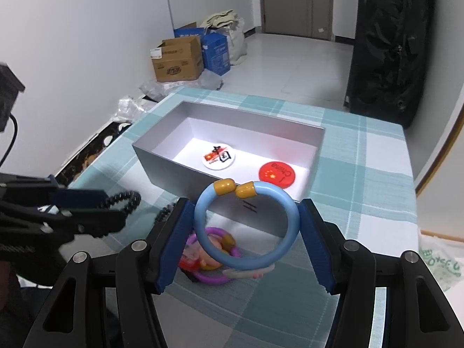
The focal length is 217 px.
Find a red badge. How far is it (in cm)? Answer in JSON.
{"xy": [277, 174], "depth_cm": 23.7}
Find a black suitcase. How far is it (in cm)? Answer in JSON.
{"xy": [391, 43], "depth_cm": 31.6}
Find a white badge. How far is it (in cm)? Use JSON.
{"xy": [218, 157], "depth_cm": 26.5}
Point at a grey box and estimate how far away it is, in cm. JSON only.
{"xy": [171, 162], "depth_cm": 18.8}
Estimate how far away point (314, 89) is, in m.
1.252
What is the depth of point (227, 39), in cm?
139.1
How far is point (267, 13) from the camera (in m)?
2.188
